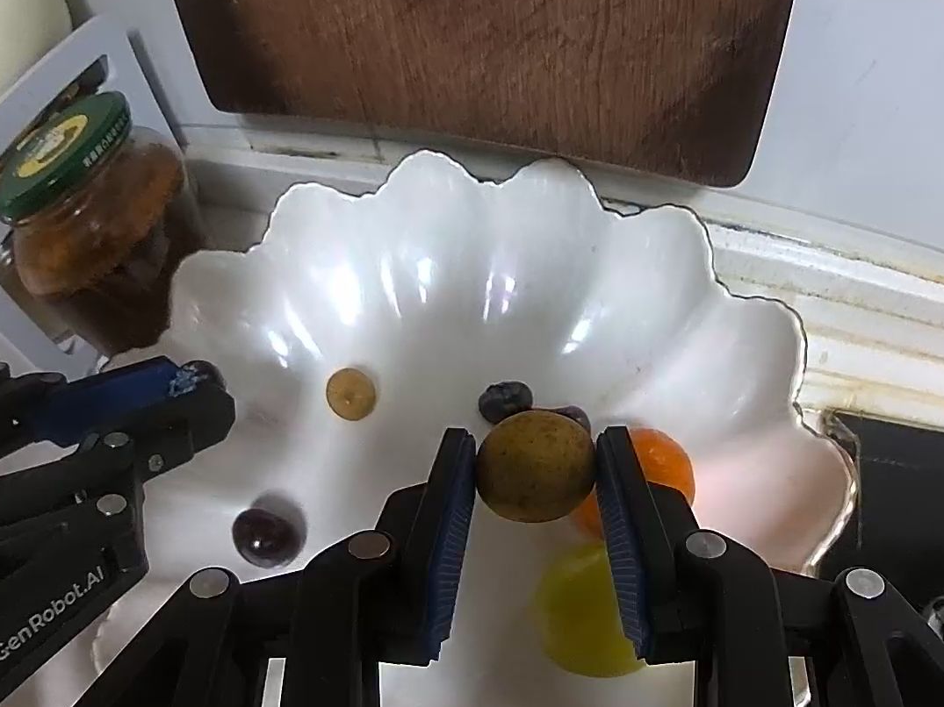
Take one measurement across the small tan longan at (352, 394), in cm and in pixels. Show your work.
Physical size ≈ 2.4 cm
Opposite edges: (332, 374), (370, 413)
Size in pixels = √((370 − 332)² + (413 − 374)²) = 54 px
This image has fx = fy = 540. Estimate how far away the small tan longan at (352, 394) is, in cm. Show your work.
Depth = focal length × physical size ÷ size in pixels = 540 × 2.4 ÷ 54 = 24.0 cm
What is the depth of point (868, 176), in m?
0.200
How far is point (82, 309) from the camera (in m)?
0.182
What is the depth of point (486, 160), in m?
0.256
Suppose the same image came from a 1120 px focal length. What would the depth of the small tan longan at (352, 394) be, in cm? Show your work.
Depth = focal length × physical size ÷ size in pixels = 1120 × 2.4 ÷ 54 = 49.8 cm
